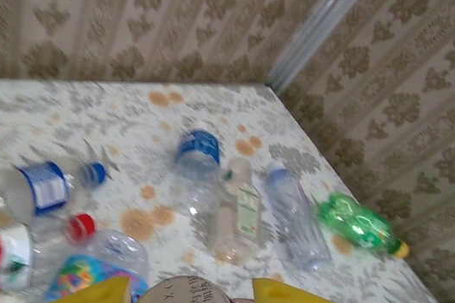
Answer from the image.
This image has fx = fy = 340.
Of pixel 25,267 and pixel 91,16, pixel 91,16 is higher.
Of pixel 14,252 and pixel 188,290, pixel 188,290 is higher.
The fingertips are 11.0in off the table.
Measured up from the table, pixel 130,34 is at 3.2in.
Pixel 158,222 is 0.0in above the table.
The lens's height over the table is 14.3in.
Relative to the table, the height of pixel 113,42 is 2.4in.
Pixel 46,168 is 2.3in above the table.
